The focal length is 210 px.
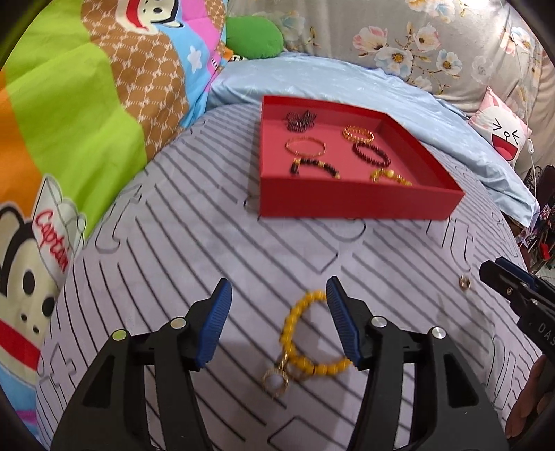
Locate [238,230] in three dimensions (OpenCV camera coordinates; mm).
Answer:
(-34, 4, 186)

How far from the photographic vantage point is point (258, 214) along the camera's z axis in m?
0.199

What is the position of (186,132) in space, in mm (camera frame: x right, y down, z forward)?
(-149, -153, 305)

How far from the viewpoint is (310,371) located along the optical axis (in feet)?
0.383

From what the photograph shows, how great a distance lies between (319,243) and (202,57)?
44.8 cm

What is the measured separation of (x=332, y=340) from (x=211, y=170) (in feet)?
0.710

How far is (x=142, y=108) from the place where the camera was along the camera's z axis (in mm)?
222

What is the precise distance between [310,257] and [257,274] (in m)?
0.047

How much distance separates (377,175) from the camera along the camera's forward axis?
0.256 metres

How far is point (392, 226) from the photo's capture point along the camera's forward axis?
0.667 feet

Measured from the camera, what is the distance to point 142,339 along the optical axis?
0.215 ft

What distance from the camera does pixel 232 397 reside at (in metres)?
0.102

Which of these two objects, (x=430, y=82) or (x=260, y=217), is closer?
(x=260, y=217)

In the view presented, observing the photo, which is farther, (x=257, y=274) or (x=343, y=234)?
(x=343, y=234)

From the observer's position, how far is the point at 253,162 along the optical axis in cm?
25.5

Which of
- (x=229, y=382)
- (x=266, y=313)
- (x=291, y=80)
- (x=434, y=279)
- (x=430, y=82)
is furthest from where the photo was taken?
(x=430, y=82)

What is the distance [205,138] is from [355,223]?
0.793 ft

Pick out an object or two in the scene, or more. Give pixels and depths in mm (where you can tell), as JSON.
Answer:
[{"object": "striped bed cover", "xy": [173, 250], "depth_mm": 166}, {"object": "red tray", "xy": [347, 201], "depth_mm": 182}, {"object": "yellow bead bracelet", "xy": [305, 338]}]
